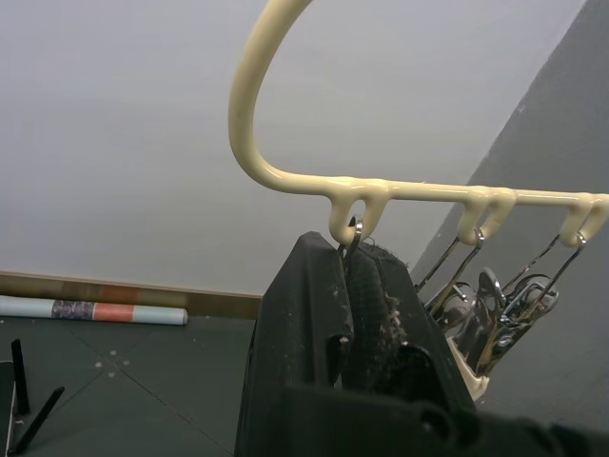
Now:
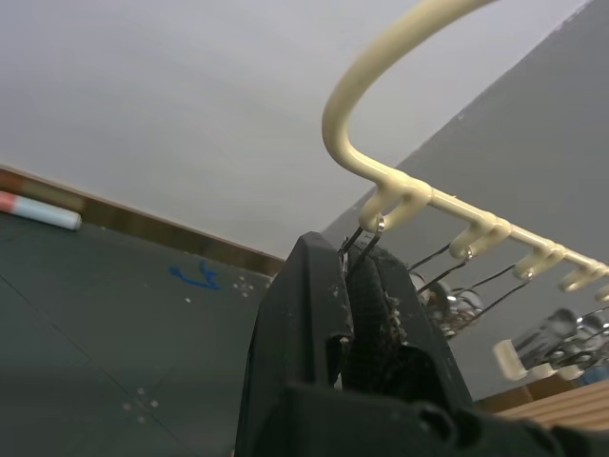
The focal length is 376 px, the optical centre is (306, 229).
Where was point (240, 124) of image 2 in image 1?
hidden
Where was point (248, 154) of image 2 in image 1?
[317, 215]
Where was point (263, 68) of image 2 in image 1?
[306, 134]
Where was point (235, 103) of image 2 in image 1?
[291, 173]
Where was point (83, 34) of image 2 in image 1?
[155, 158]
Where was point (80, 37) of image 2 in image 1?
[153, 161]
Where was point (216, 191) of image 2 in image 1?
hidden
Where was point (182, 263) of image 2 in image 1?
hidden
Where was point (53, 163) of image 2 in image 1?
[155, 270]
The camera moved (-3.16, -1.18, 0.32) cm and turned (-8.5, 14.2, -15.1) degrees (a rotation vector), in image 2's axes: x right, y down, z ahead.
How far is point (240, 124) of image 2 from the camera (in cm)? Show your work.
In image 1: hidden, so can't triangulate
Estimated depth ≈ 72.0 cm
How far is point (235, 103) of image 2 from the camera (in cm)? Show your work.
In image 1: (291, 173)
Lens distortion: small
With the camera's turn undone = (291, 173) rotated by (8.5, -14.2, 15.1) degrees = (218, 96)
Shift in x = 218 − 235 = -17 px
Pixels from centre = 218 − 306 = -88 px
Depth = (focal length × move right − pixels from centre × move ahead) / shift = (376 × (-3.16) − (-88) × 0.32) / (-17) = (-1188.16 − (-28.16)) / (-17) = -1160 / (-17) = 68.2 cm
